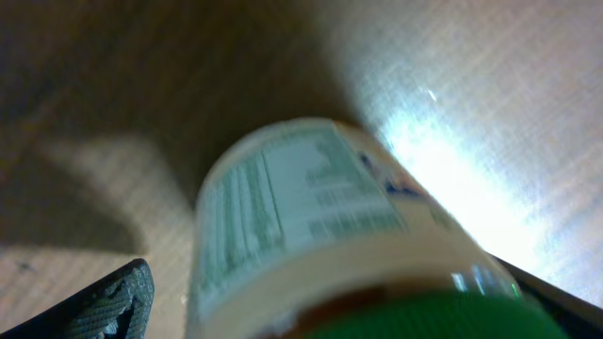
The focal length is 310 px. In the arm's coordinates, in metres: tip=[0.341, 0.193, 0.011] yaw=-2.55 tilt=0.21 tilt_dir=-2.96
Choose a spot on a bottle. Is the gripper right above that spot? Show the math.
Bottle: at (335, 258)
Spot straight below the gripper: (287, 234)
Gap right in the picture ≈ 0.002 m
Gap up in the picture ≈ 0.036 m (as if seen from straight overhead; perspective puts the point's pixel below the landing spot)
Picture right, in the arm's axes = (cos(yaw), sin(yaw)) = (cos(-2.55), sin(-2.55)) = (-0.830, -0.558)
Picture up, in the arm's axes = (-sin(yaw), cos(yaw)) = (0.558, -0.830)
Move = gap right × picture right + gap up × picture up = 0.002 × (-0.830, -0.558) + 0.036 × (0.558, -0.830) = (0.018, -0.031) m
Target = tip + move = (0.341, 0.193) + (0.018, -0.031) = (0.359, 0.162) m
Distance to move = √(0.018² + (-0.031)²) = 0.036 m
Lined up (within 0.02 m)? 0.036 ≥ 0.02, so no
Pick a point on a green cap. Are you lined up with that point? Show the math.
Green cap: at (450, 314)
Spot straight below the gripper: (287, 234)
Gap right in the picture ≈ 0.016 m
Gap up in the picture ≈ 0.035 m (as if seen from straight overhead; perspective puts the point's pixel below the landing spot)
Picture right, in the arm's axes = (cos(yaw), sin(yaw)) = (cos(-2.55), sin(-2.55)) = (-0.830, -0.558)
Picture up, in the arm's axes = (-sin(yaw), cos(yaw)) = (0.558, -0.830)
Move = gap right × picture right + gap up × picture up = 0.016 × (-0.830, -0.558) + 0.035 × (0.558, -0.830) = (0.006, -0.038) m
Target = tip + move = (0.341, 0.193) + (0.006, -0.038) = (0.347, 0.155) m
Distance to move = √(0.006² + (-0.038)²) = 0.038 m
Lined up (within 0.02 m)? 0.038 ≥ 0.02, so no
